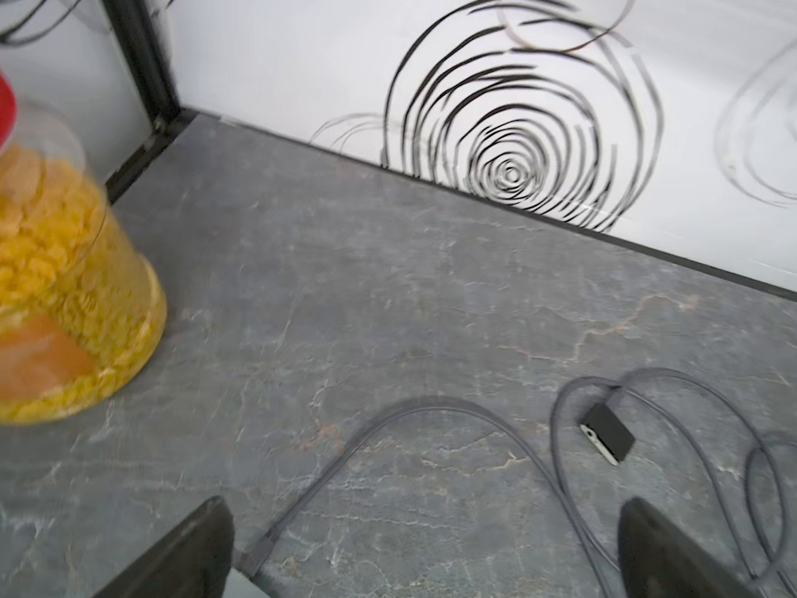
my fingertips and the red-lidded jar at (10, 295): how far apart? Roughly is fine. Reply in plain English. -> It measures 243 mm.
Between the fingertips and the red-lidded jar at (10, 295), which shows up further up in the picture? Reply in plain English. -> In the picture, the red-lidded jar at (10, 295) appears further up.
